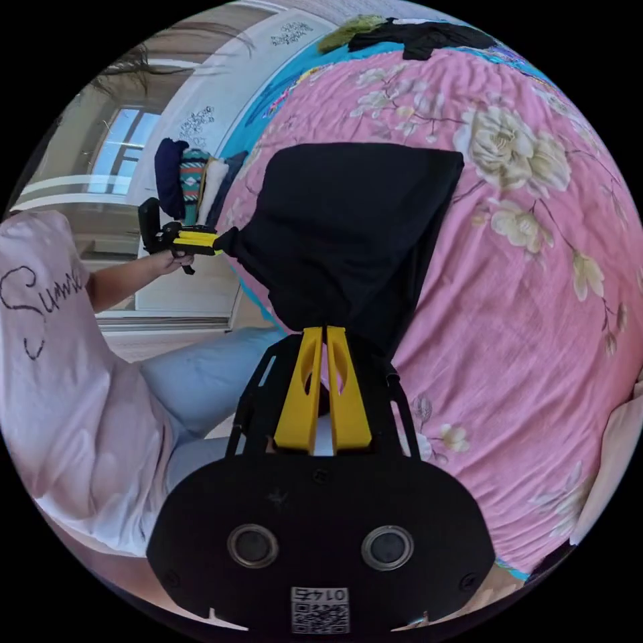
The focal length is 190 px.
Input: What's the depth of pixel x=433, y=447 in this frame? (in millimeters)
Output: 184 millimeters
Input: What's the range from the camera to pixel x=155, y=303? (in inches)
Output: 50 inches
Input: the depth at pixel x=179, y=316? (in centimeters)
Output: 151 centimeters
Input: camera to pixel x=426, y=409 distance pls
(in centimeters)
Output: 19 centimeters
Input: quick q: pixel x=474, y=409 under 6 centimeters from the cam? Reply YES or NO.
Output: NO
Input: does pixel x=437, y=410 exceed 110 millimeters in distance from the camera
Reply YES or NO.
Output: YES
